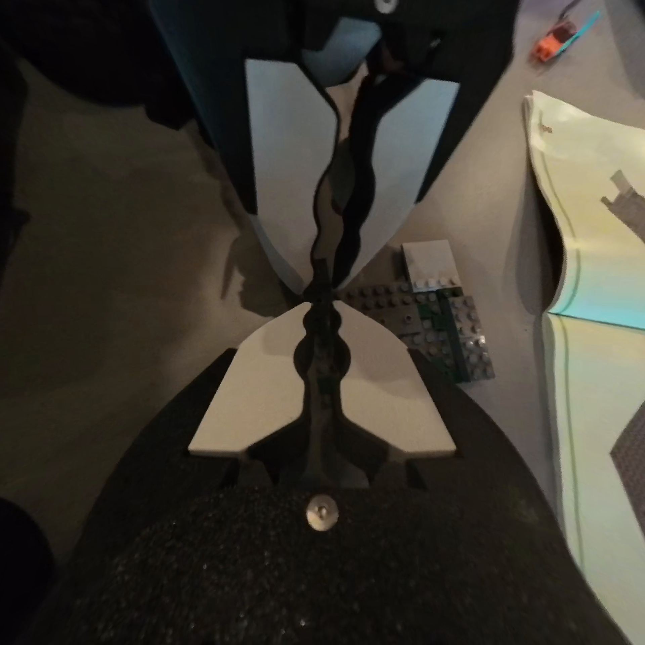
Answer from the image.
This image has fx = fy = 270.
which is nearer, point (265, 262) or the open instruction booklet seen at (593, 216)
point (265, 262)
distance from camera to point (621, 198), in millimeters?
roughly 204 millimeters
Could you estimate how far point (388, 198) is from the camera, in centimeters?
roughly 10.8 centimeters
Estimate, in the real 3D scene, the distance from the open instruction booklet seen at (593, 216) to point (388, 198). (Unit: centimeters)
roughly 18.0 centimeters
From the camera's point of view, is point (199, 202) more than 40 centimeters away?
nope
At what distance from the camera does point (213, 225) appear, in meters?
roughly 0.158 meters
